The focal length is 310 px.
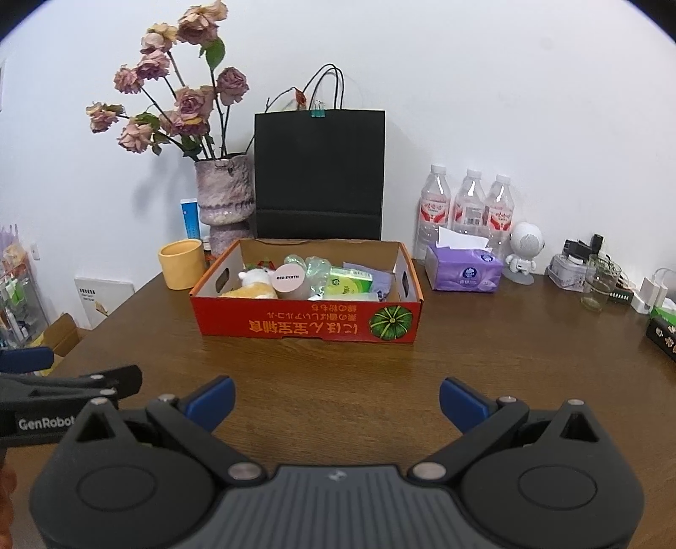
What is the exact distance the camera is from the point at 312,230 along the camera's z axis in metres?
0.606

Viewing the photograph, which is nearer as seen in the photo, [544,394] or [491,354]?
[544,394]

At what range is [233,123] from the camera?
624 millimetres

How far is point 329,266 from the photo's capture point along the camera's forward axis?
56.2 centimetres

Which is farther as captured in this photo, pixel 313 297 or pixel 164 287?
pixel 164 287

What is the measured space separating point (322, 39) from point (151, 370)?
70.7 cm

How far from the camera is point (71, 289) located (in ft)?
3.434

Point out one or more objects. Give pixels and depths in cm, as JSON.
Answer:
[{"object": "green packet", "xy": [349, 283], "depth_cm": 46.0}, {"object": "plush toy", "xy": [254, 283], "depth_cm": 46.5}, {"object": "brown table", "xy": [339, 362], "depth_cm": 40.7}, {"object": "yellow mug", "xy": [181, 264], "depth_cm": 55.3}, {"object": "purple tissue pack", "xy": [463, 268], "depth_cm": 54.5}, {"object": "red cardboard box", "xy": [303, 327], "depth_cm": 43.2}]

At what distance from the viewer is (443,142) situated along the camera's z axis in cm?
57.4

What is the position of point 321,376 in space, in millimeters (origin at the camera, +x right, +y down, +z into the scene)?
(-20, 88, 386)

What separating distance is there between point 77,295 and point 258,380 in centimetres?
126.8

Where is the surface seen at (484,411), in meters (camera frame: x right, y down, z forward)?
(0.048, 0.035, 0.092)

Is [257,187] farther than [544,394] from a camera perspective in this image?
Yes

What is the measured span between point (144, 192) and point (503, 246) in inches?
38.03

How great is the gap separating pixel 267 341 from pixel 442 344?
9.97 inches

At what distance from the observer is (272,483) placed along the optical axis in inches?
2.03

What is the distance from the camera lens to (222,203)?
608 mm

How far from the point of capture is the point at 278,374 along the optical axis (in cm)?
38.8
